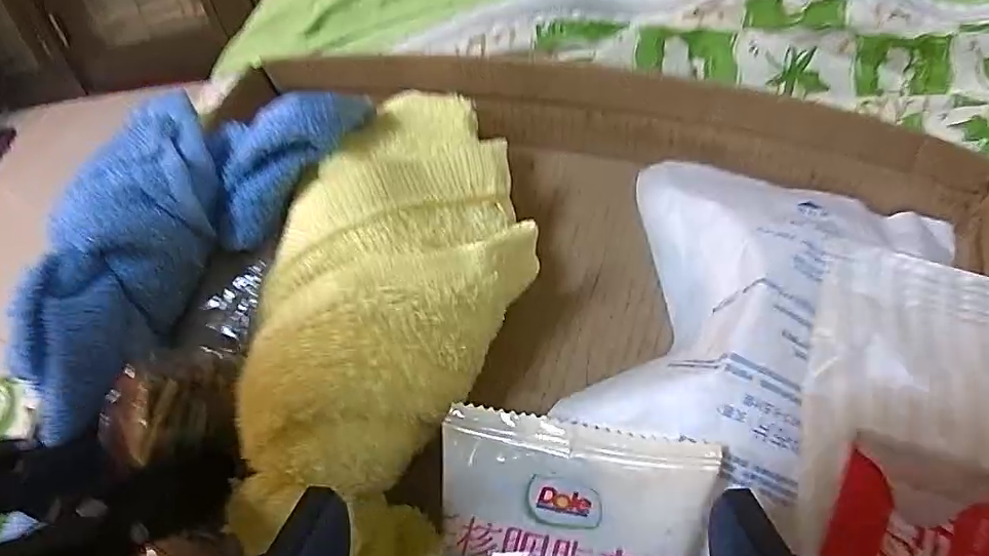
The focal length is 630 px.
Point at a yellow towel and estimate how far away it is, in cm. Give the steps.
Position in the image: (401, 264)
Edges: (250, 347), (446, 410)
Size in pixels = √((446 - 250)² + (410 - 347)²) = 206 px
Real size ≈ 5.3 cm
Depth = focal length × real size / size in pixels = 630 × 5.3 / 206 = 16.2 cm
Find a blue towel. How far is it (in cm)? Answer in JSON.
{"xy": [167, 194], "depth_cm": 16.4}
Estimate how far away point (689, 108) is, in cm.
19.6
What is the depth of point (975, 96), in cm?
18.9
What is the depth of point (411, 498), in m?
0.172
